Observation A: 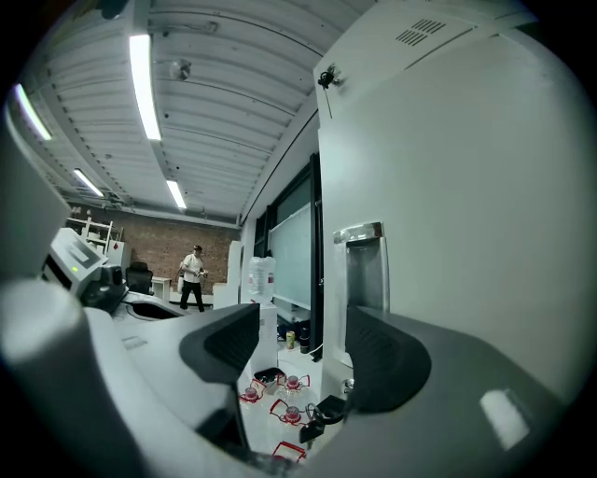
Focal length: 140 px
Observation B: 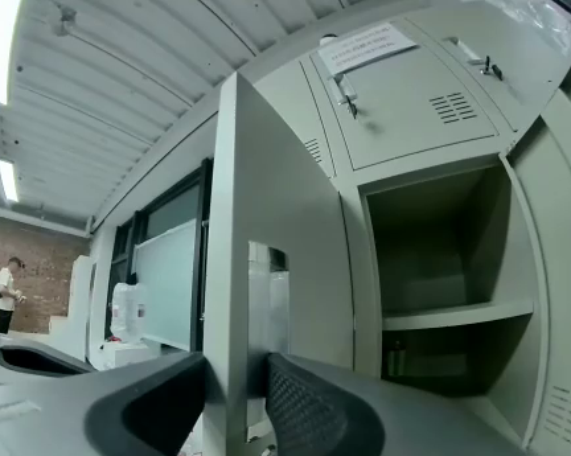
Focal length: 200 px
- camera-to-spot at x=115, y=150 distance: 179 cm
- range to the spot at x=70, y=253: 257 cm
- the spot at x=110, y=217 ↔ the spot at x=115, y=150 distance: 169 cm
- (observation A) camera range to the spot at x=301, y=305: 161 cm
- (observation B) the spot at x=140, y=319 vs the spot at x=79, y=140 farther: The spot at x=79, y=140
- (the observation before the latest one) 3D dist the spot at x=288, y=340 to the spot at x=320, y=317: 45 cm
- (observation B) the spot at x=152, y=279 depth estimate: 202 cm
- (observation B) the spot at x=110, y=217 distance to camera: 275 cm
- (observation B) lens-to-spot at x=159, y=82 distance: 129 cm
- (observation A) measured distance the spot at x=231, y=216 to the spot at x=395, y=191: 498 cm
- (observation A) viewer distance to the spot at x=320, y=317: 118 cm
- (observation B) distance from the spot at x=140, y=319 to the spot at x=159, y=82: 195 cm
